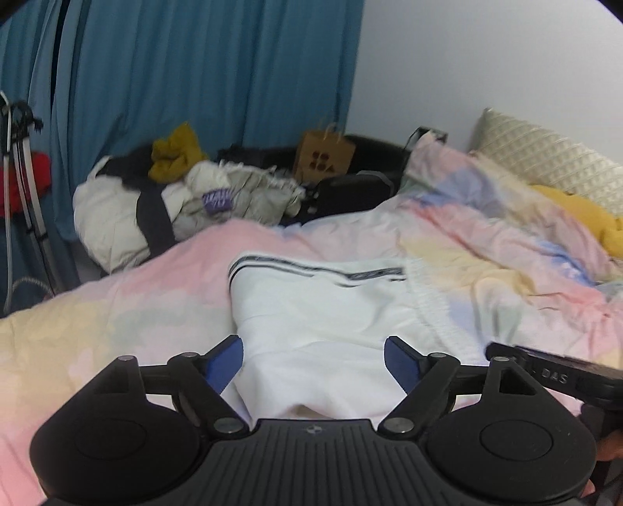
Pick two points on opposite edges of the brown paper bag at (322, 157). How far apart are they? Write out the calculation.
True span ~ 32.0 cm
Edges: (297, 148), (349, 167)
Span in pixels = sqrt((349 - 297)**2 + (167 - 148)**2) = 55 px
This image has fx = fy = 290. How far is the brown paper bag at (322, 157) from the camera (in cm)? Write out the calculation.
Distance from the camera = focal length * true span / span in pixels = 290 * 32.0 / 55 = 168.7 cm
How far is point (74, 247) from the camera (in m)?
1.021
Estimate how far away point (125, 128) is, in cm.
104.1
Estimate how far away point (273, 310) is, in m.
0.346
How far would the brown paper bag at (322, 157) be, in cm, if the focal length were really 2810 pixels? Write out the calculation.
Distance from the camera = focal length * true span / span in pixels = 2810 * 32.0 / 55 = 1634.9 cm
